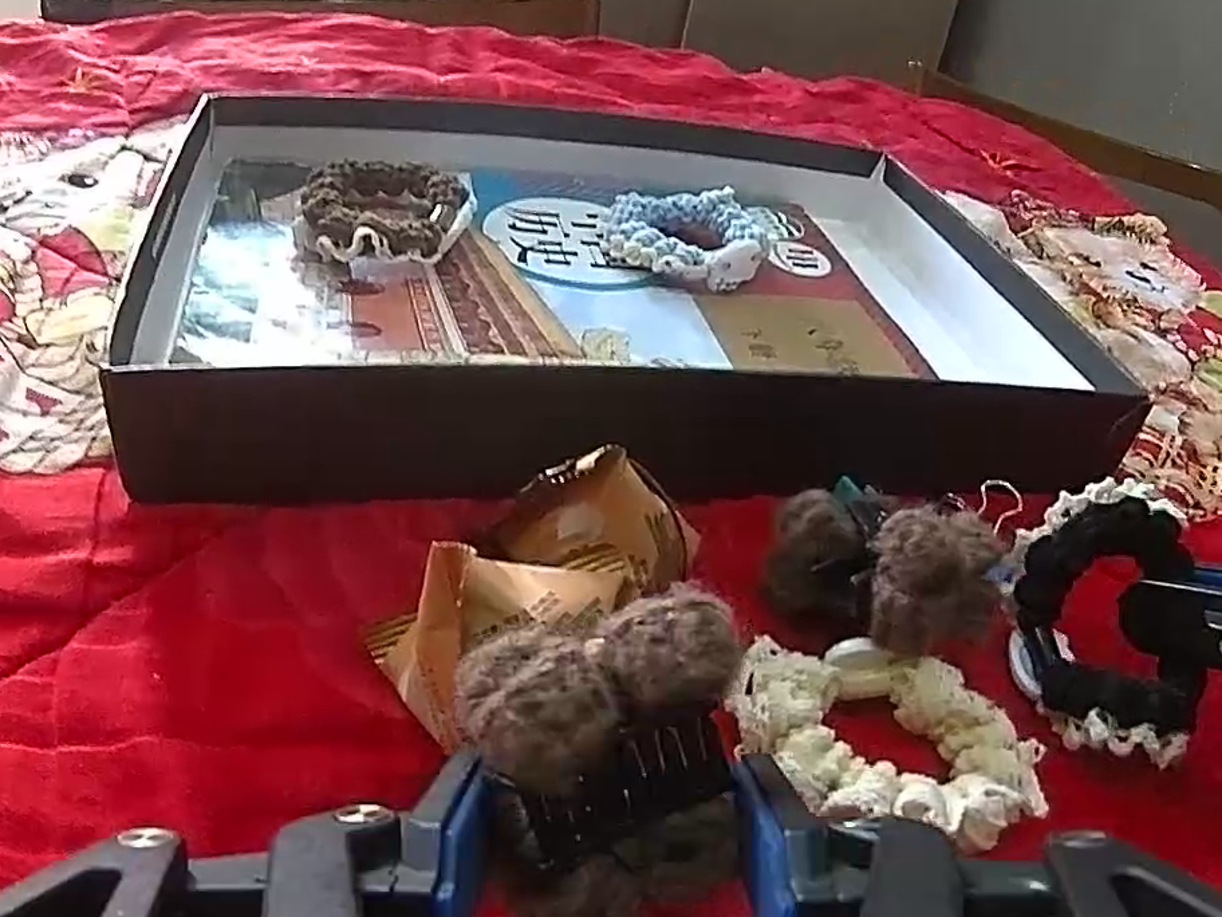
> On a mirror-reversed display of this view, which side of the brown scrunchie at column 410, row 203 would the brown fuzzy hair clip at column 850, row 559 show up on, right or left?
[a] right
[b] left
b
> If the arm slides the brown fuzzy hair clip to the right in the image, does that move it toward or away from the brown scrunchie?
[a] away from
[b] toward
a
> Suppose someone insists the brown scrunchie is not farther from the camera than the brown fuzzy hair clip. Are they right or wrong?
[a] right
[b] wrong
b
> Is it correct to say that the brown scrunchie sits farther from the camera than the brown fuzzy hair clip?
[a] no
[b] yes
b
> If a gradient fades the image to black at its bottom edge, which of the brown scrunchie or the brown fuzzy hair clip would be dimmed more?
[a] the brown scrunchie
[b] the brown fuzzy hair clip
b
> If y coordinates were measured upward from the bottom edge of the photo, which of the brown scrunchie or the brown fuzzy hair clip would have the larger y?
[a] the brown fuzzy hair clip
[b] the brown scrunchie
b
